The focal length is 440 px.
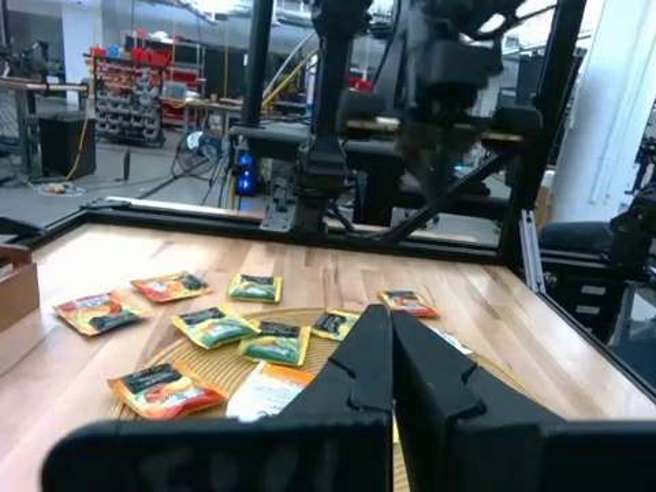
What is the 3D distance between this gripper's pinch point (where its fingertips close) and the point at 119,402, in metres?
0.320

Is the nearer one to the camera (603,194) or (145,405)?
(145,405)

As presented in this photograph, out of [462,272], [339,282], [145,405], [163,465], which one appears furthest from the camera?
[462,272]

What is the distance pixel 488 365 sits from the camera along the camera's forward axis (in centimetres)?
46.5

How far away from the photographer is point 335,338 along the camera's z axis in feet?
1.577

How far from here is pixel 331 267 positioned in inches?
27.46

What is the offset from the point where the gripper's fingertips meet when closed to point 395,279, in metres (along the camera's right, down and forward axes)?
(0.088, 0.031, 0.566)

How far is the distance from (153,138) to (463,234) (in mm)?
4078

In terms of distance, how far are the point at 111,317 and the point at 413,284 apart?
1.321ft

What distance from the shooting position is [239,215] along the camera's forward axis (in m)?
0.872

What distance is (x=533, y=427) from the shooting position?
39mm

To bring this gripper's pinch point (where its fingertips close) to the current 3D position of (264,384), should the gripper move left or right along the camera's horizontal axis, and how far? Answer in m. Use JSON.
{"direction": "left", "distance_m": 0.069}

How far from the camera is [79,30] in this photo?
13.408ft

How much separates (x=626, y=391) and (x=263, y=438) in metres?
0.530

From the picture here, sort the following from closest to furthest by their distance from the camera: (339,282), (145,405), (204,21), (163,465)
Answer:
(163,465)
(145,405)
(339,282)
(204,21)

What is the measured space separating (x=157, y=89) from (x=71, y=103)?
2.626 ft

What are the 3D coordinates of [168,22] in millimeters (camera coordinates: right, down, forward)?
(-1398, -1976, 3992)

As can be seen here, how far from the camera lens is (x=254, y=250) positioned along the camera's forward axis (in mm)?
729

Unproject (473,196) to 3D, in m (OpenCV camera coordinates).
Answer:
(0.277, -0.095, 0.825)

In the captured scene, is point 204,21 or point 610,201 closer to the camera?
point 610,201

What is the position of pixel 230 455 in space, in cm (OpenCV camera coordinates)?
(-0.8, 1.7, 3.7)

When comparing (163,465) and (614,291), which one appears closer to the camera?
(163,465)

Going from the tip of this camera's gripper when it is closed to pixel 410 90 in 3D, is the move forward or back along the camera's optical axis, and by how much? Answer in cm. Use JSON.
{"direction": "forward", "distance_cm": 27.8}

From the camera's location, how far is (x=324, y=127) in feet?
2.269

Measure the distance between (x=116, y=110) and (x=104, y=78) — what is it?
0.282m

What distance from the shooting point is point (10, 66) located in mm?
3842

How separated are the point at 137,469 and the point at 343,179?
697mm
